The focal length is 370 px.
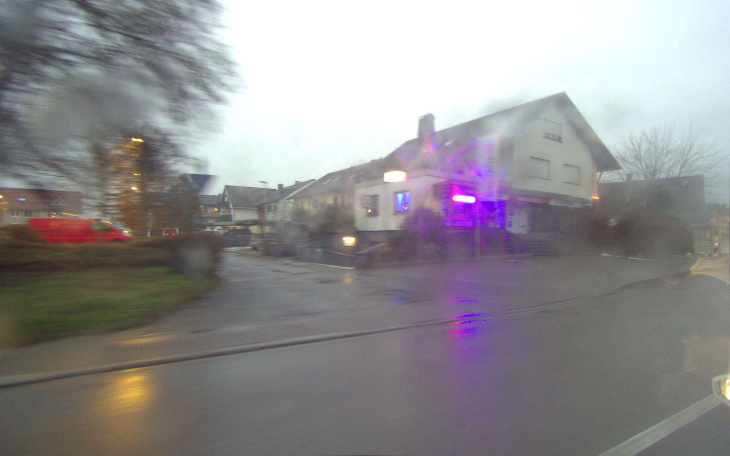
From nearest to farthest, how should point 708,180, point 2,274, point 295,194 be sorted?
point 2,274, point 708,180, point 295,194

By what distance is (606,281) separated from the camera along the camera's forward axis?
11.8 m

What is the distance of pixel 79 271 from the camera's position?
9572 millimetres

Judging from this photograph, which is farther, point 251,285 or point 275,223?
point 275,223

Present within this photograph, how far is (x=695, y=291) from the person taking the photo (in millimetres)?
9934

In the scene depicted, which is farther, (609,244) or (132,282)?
(609,244)

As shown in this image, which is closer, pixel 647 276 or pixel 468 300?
pixel 468 300

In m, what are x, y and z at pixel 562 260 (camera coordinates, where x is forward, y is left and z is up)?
(18.80, -9.78, -1.43)

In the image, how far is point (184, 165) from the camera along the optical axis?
34.8ft

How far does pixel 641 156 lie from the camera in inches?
1334

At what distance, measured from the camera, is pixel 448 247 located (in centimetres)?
1812

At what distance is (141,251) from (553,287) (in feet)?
41.2

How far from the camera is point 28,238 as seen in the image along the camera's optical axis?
14.9m

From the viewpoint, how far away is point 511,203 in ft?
80.6

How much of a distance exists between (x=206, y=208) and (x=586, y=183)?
97.6 ft

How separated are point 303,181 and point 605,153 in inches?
1708

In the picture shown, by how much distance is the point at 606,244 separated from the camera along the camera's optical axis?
85.5 ft

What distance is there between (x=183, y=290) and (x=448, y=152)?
80.3 feet

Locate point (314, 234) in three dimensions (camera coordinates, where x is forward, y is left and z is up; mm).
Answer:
(24115, 3459, -217)

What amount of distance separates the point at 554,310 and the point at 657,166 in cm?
3422

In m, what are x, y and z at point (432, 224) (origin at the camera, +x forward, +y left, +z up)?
(18.01, -3.10, 0.28)

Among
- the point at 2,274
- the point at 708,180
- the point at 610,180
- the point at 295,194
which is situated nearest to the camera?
the point at 2,274

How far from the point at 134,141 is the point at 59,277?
193 inches
